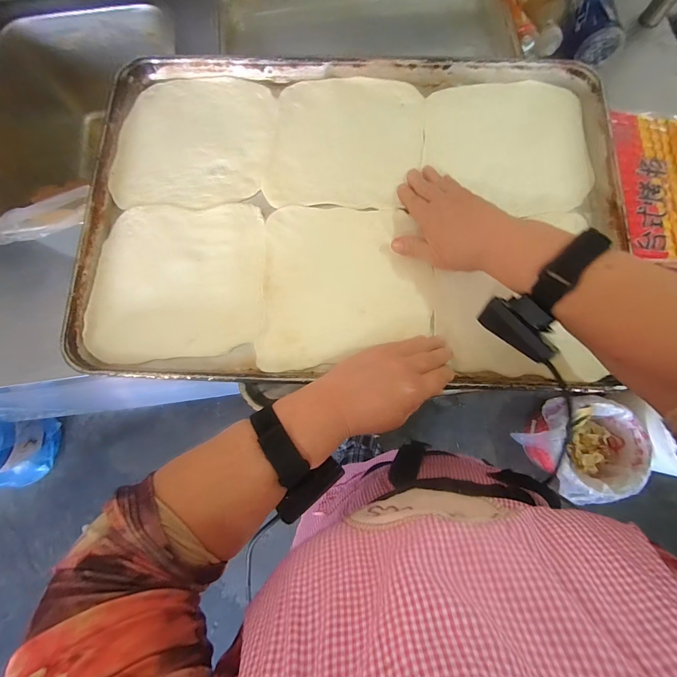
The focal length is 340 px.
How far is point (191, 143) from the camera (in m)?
0.425
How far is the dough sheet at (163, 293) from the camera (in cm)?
39.3
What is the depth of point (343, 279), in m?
0.385
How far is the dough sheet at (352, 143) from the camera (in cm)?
42.4
